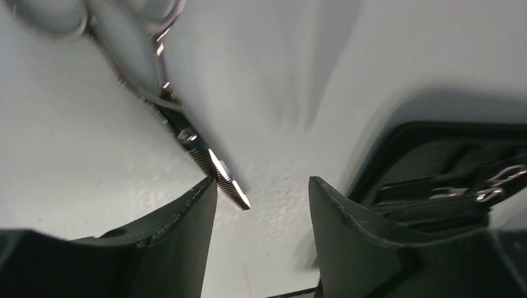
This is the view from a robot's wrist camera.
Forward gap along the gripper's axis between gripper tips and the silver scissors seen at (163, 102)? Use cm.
Something like 1.2 cm.
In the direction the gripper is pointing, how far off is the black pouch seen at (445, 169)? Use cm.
Roughly 4.6 cm ahead of the tips.
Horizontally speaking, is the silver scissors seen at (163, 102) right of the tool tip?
No.
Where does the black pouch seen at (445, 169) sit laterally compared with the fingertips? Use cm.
Close to 14.9 cm right.
